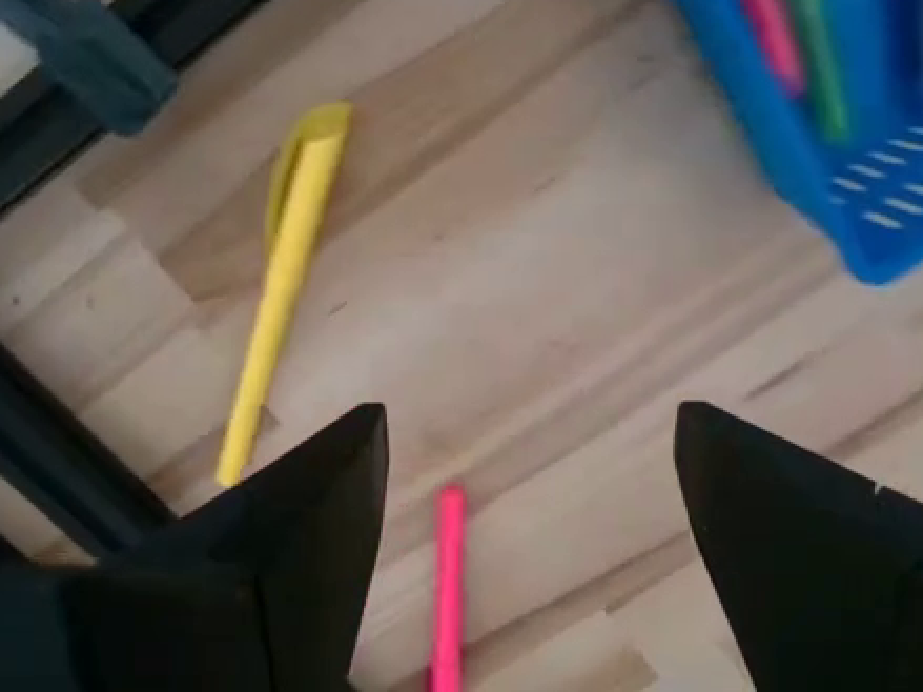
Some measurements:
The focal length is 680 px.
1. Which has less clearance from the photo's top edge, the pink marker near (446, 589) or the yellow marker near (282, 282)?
the yellow marker
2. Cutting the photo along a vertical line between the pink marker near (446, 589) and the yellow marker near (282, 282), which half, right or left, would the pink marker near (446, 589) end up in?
right
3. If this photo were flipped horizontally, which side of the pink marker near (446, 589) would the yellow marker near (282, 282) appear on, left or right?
right
